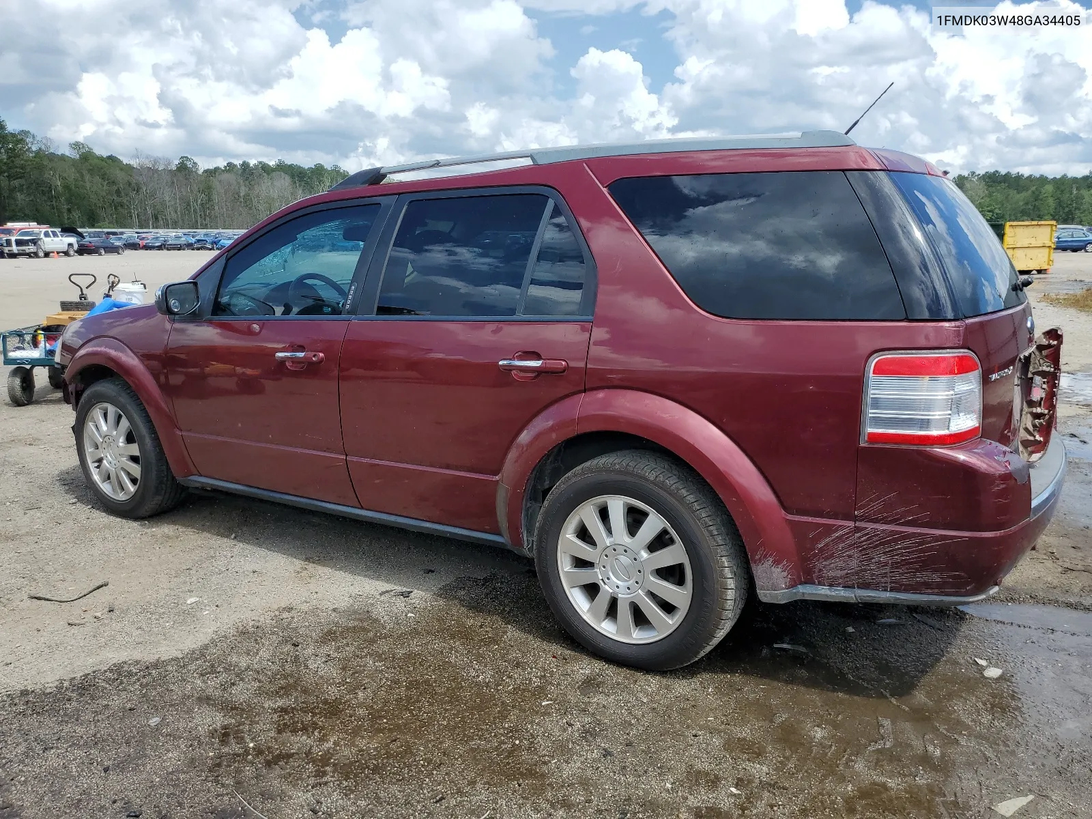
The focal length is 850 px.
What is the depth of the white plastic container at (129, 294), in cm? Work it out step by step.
Edges: (111, 292), (146, 292)
Real size ≈ 37.7 cm
Apparent size = 146 - 111 = 35 px
Depth = focal length × real size / apparent size = 850 × 37.7 / 35 = 915.6 cm
